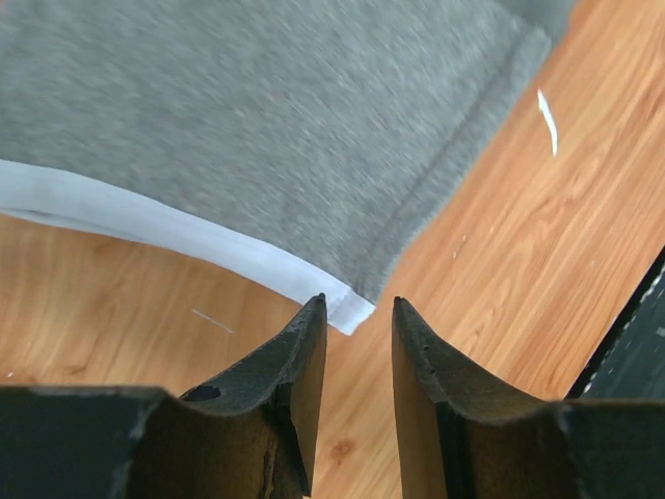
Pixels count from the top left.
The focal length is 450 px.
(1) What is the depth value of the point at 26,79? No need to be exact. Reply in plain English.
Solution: 7 in.
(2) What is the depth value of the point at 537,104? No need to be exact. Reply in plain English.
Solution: 9 in.
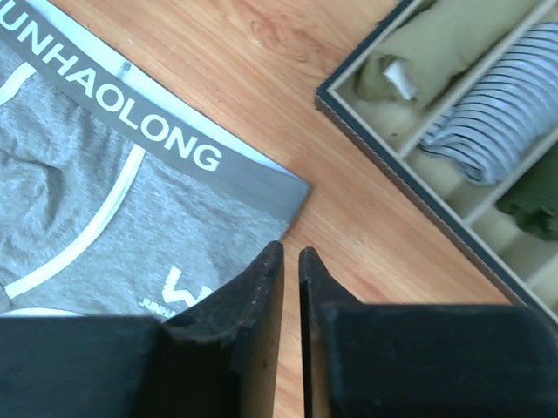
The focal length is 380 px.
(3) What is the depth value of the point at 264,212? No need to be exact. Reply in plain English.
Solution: 11 in.
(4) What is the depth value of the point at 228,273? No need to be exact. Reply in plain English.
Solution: 11 in.
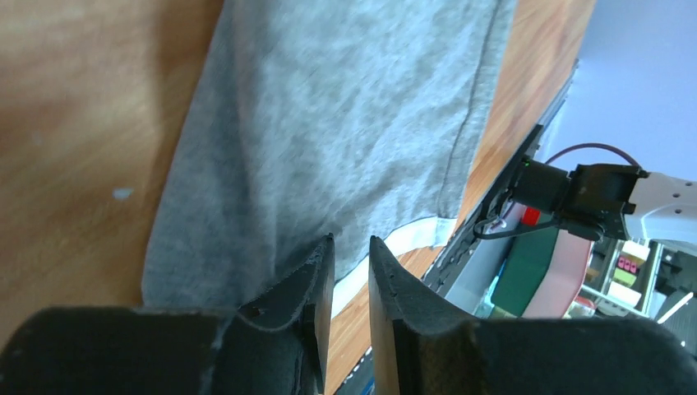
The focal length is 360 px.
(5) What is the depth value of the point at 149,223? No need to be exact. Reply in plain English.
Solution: 4 in.
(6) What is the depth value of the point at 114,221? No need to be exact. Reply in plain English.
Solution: 3 in.
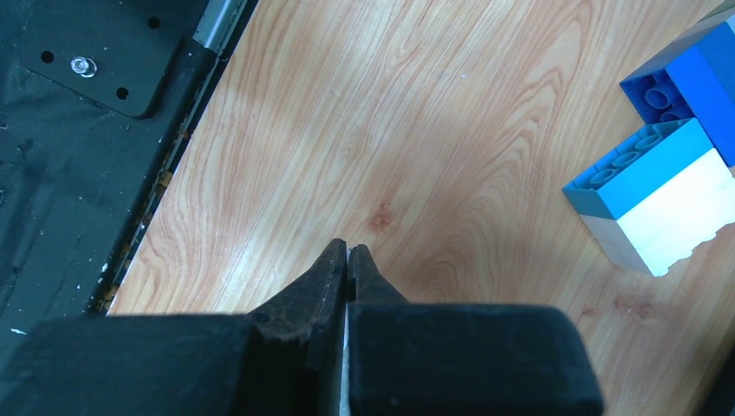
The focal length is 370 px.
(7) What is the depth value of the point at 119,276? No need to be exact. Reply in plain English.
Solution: 8 in.
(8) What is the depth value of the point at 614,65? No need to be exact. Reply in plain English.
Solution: 9 in.
